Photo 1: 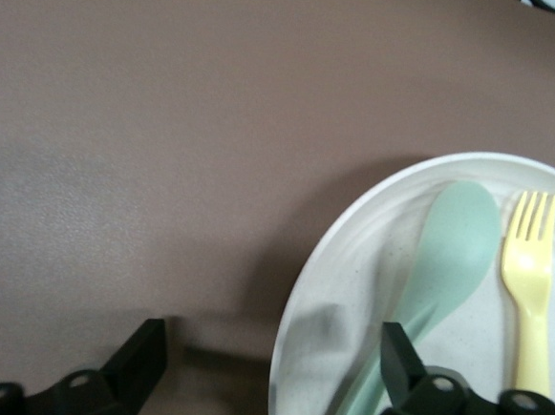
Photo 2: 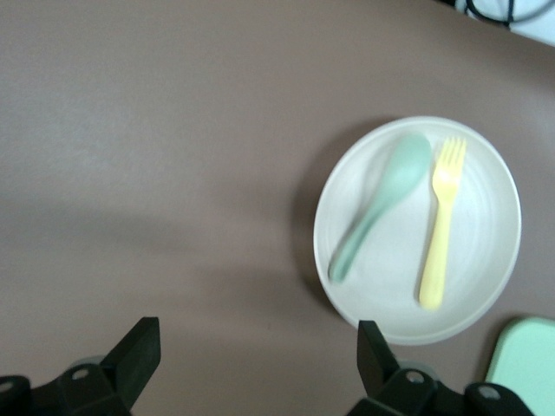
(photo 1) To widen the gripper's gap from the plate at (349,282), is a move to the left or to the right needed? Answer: Left
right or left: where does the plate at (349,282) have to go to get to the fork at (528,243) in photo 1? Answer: Right
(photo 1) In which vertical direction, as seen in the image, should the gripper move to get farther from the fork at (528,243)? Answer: Down
